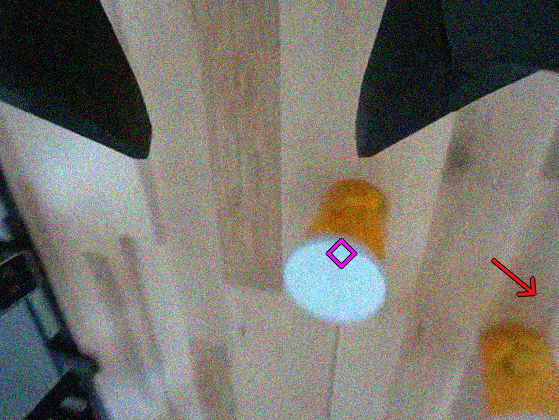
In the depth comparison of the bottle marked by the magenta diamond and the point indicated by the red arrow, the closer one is the bottle marked by the magenta diamond.
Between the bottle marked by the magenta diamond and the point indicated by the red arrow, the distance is 13.3 cm.
